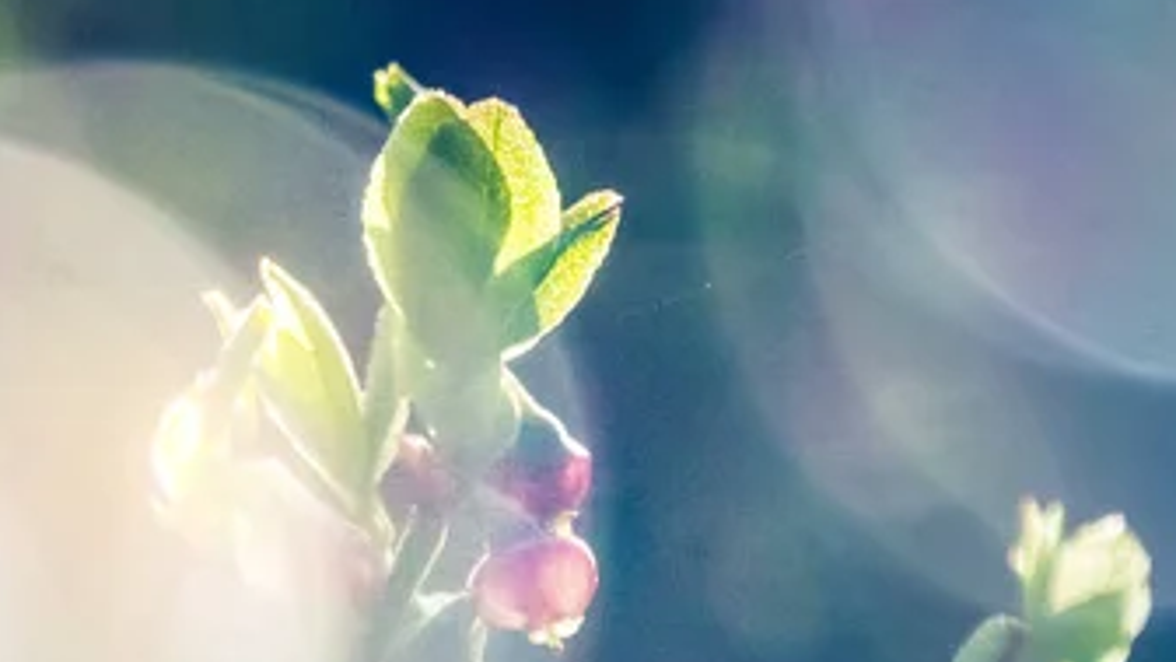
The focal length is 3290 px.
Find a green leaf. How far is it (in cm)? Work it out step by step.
Position in the image: (435, 225)
Edge pixels: (428, 92), (446, 359)
Size in pixels = √((446 − 428)² + (359 − 92)²) = 268 px
Physical size ≈ 1.7 cm
Depth = focal length × physical size / size in pixels = 3290 × 1.7 / 268 = 20.9 cm
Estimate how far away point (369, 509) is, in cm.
21.6
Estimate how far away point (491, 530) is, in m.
0.218
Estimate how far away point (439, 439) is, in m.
0.218
